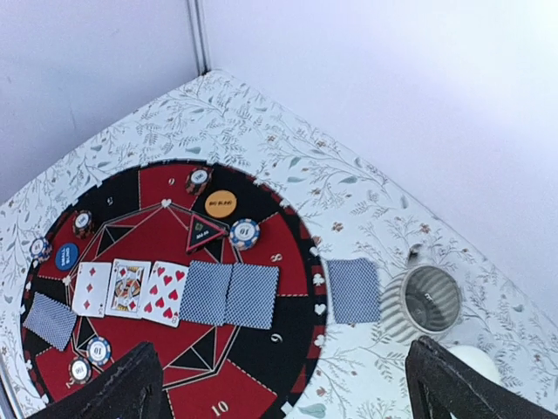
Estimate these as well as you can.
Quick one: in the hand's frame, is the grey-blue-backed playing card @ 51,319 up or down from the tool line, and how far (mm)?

204 down

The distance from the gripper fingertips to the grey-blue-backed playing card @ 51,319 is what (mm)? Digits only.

434

